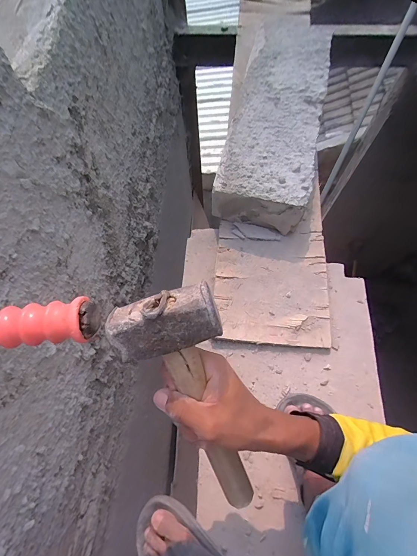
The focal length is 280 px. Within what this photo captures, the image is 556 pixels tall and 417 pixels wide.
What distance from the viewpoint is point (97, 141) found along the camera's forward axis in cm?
50.8

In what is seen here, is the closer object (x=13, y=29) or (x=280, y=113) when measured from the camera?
(x=13, y=29)

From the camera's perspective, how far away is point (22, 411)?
1.124ft

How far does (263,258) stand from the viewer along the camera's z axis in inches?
25.22

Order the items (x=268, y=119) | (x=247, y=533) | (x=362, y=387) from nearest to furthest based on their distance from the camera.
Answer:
(x=247, y=533)
(x=362, y=387)
(x=268, y=119)

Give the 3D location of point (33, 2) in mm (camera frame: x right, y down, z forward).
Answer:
(-238, -376, 388)

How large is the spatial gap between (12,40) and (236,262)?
49.6 cm

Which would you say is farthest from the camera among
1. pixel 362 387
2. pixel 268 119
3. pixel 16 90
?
pixel 268 119

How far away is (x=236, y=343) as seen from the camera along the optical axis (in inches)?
23.10

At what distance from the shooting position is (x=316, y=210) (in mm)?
694

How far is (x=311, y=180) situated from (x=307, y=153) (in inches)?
2.87

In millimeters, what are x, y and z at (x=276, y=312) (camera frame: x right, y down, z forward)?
(141, 72, 592)

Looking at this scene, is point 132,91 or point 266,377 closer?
point 266,377

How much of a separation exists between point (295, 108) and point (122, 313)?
2.205ft

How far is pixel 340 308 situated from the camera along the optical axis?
0.595 metres

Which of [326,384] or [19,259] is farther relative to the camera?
[326,384]

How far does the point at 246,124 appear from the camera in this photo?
650mm

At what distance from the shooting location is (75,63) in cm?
41.3

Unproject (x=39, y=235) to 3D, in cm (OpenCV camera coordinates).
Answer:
(-21.0, -5.3, 35.4)

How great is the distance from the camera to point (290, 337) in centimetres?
57.1

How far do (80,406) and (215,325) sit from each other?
1.235ft

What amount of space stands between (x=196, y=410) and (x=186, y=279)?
40.4 centimetres

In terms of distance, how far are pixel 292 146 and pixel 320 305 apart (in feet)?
1.145
